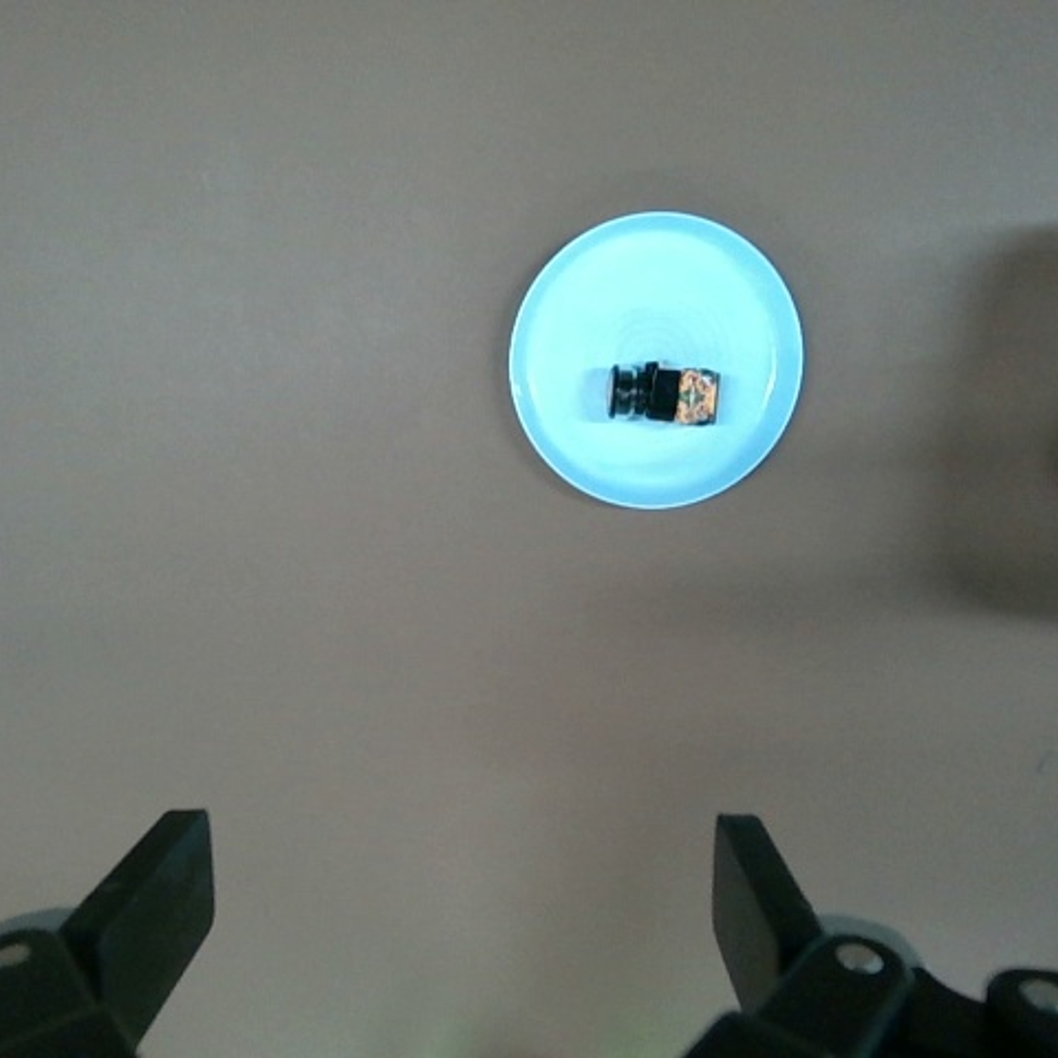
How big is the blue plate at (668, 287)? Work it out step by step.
Real span ≈ 18.6 cm
Opposite edges: (552, 466), (762, 255)
Span in the image = √((762 − 552)² + (466 − 255)²) = 298 px
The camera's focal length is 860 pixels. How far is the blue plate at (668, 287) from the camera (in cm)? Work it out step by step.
Distance from the camera = focal length × real span / span in the image = 860 × 18.6 / 298 = 53.7 cm
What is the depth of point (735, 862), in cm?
13.5
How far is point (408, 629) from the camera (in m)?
0.60
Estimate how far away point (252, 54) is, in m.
0.54
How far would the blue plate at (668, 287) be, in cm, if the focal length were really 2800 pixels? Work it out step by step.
Distance from the camera = focal length × real span / span in the image = 2800 × 18.6 / 298 = 174.8 cm
